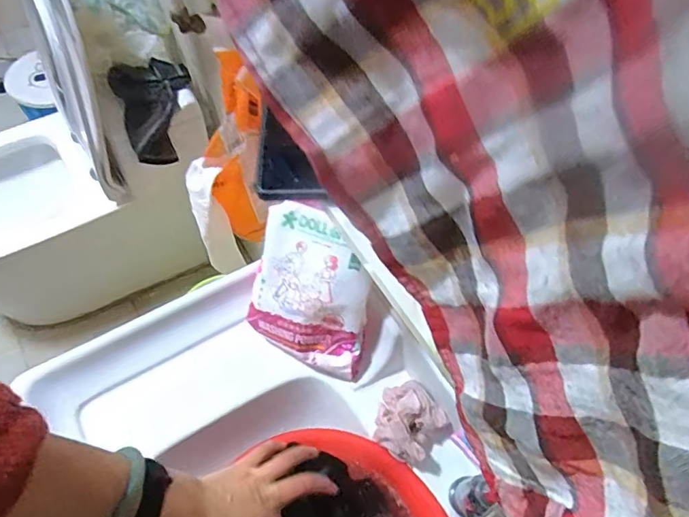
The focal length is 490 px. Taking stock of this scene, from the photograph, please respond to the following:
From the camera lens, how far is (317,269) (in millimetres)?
594

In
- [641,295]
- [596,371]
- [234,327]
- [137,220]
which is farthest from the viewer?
[137,220]

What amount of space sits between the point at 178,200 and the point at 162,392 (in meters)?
0.600

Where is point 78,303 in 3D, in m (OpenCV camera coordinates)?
(-0.726, 0.122, 1.318)

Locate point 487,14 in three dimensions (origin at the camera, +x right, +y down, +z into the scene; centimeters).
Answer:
(4.7, -8.0, 16.0)

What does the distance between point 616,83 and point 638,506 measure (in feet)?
0.458

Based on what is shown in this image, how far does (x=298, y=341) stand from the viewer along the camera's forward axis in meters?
0.636

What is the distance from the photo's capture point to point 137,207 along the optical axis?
1107 mm

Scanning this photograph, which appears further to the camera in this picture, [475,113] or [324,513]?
[324,513]

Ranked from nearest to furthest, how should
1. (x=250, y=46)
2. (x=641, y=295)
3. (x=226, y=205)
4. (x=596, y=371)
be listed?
(x=641, y=295), (x=596, y=371), (x=250, y=46), (x=226, y=205)

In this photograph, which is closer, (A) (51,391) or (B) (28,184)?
(A) (51,391)

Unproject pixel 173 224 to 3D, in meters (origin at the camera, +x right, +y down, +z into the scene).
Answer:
(-0.424, -0.085, 1.200)

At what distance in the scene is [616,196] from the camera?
14.7 cm

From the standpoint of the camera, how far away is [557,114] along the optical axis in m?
0.159

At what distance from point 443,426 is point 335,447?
138 millimetres

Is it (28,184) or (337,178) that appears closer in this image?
(337,178)

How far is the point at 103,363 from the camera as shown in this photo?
0.617m

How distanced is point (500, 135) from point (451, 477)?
545 millimetres

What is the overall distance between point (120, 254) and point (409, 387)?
0.891 m

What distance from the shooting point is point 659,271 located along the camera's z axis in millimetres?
132

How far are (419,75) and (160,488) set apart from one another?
1.228 feet

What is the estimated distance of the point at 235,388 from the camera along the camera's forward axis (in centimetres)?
65.5

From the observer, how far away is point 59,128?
117.6 centimetres
